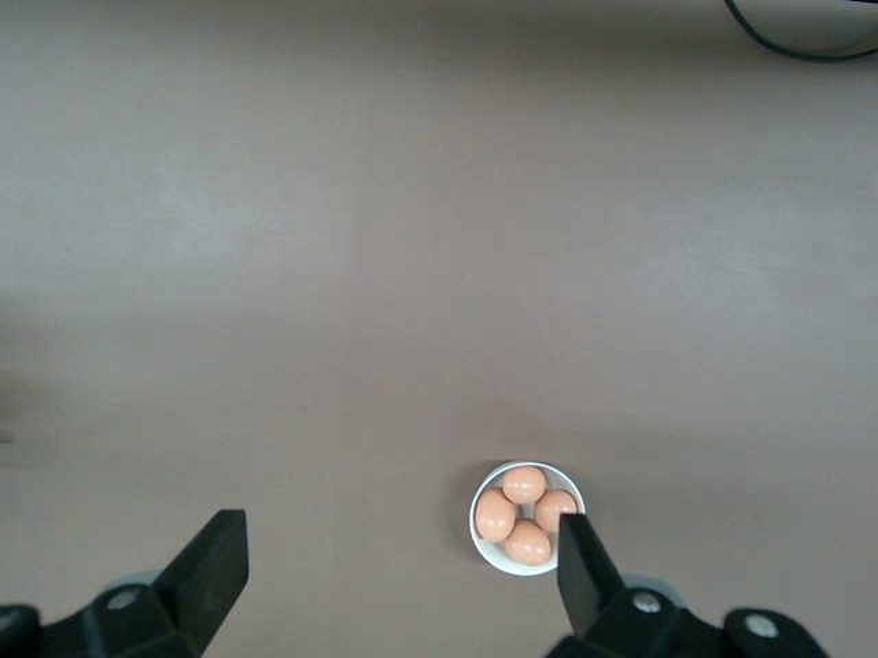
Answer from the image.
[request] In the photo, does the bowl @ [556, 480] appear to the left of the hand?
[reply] no
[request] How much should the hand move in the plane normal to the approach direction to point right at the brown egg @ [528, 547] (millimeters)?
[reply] right by 99 mm, then down by 194 mm
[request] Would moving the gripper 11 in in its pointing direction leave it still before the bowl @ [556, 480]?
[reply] yes
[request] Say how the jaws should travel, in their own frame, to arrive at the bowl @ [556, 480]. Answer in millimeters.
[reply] right by 135 mm, then down by 144 mm, then forward by 383 mm
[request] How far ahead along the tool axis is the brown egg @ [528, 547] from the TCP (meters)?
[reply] about 0.337 m
